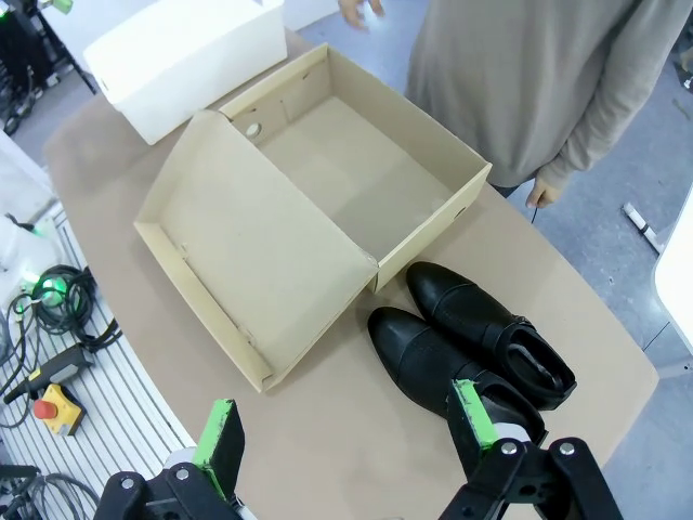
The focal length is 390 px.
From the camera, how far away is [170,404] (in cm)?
51.5

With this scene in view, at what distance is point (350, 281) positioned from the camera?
44.8 centimetres

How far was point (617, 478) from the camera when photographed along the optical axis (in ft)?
3.80

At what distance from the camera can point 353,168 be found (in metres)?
0.62

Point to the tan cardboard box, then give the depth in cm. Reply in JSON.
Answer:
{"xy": [357, 172], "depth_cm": 62.1}

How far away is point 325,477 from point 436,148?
48.9 cm

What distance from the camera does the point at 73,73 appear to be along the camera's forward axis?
2.08 m

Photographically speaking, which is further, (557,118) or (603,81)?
(557,118)

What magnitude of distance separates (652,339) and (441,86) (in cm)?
149.2

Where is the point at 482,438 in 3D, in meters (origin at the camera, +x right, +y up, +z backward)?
(0.039, -0.048, -0.101)

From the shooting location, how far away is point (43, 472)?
589 mm

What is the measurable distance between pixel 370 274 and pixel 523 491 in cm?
36.0

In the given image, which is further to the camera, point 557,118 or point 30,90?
point 30,90

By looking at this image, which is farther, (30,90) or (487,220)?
(30,90)

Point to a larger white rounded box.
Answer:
(184, 50)

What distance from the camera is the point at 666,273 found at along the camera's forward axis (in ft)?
1.81

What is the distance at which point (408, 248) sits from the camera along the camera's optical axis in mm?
487

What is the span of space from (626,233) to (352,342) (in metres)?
1.65

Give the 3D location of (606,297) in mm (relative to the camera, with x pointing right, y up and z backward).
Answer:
(1112, -126, -1424)
